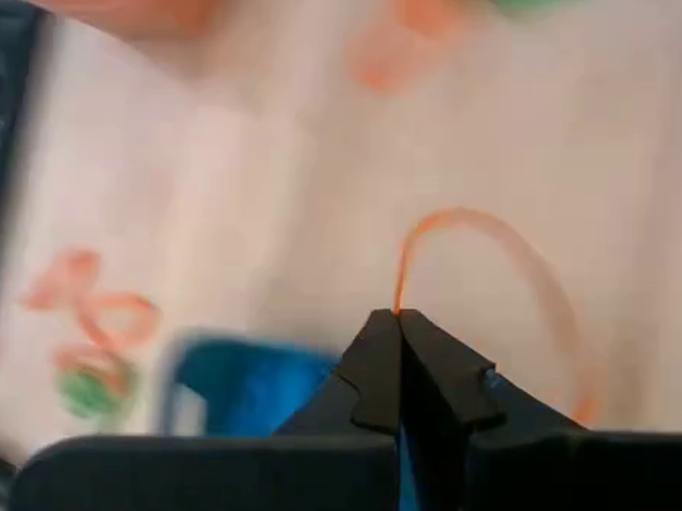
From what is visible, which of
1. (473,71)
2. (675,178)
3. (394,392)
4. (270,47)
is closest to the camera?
(394,392)

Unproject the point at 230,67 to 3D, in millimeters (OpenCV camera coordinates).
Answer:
(-75, -128, 330)

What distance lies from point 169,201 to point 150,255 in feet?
0.14

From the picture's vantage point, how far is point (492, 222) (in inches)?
9.34

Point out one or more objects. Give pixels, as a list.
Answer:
- orange rubber band (509,272)

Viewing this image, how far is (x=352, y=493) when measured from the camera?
3.6 cm

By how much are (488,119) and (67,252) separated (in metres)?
0.34

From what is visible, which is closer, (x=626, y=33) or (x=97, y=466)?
(x=97, y=466)

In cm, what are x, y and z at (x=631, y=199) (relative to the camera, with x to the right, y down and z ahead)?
(12.7, -2.4, 21.0)

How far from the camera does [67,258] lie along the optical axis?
39.4cm

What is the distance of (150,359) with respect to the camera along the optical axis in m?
0.34

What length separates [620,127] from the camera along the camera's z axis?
215 mm

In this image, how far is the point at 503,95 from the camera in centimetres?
24.1

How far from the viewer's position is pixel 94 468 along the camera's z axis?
3.5 cm

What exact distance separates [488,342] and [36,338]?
36.5cm

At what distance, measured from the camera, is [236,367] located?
0.27 meters

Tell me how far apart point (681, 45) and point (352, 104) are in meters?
0.16

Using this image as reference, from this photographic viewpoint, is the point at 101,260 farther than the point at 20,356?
No
